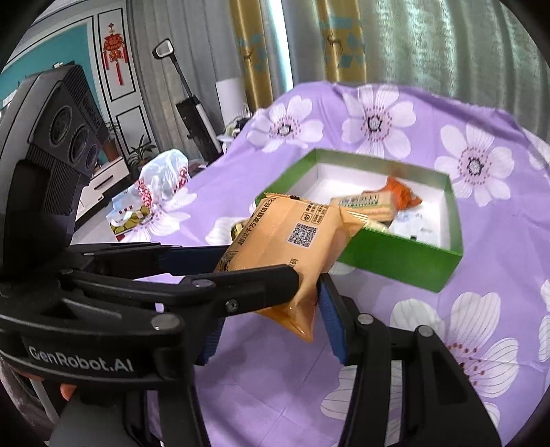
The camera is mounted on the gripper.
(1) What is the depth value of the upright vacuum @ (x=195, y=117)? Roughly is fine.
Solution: 1.17 m.
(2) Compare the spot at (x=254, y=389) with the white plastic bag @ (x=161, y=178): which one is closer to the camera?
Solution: The spot at (x=254, y=389).
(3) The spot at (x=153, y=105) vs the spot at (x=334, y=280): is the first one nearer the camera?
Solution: No.
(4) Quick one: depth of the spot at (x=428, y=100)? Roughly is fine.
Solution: 0.36 m.
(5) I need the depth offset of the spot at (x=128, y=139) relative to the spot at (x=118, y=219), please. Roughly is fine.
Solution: 1.05 m.
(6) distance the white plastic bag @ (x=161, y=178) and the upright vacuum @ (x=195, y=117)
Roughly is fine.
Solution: 0.68 m.
